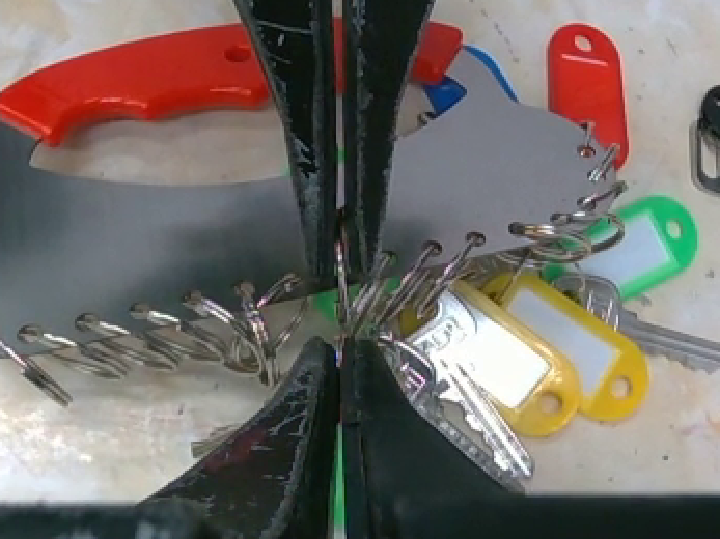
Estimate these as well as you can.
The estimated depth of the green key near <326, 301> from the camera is 6.5 inches.
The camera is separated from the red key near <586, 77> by 8.8 inches.
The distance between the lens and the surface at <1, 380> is 7.1 inches.
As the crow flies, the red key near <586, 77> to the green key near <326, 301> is 4.3 inches.
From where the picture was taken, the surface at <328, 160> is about 5.3 inches away.
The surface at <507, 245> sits 6.9 inches from the camera.
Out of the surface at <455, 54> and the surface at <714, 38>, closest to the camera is the surface at <455, 54>.
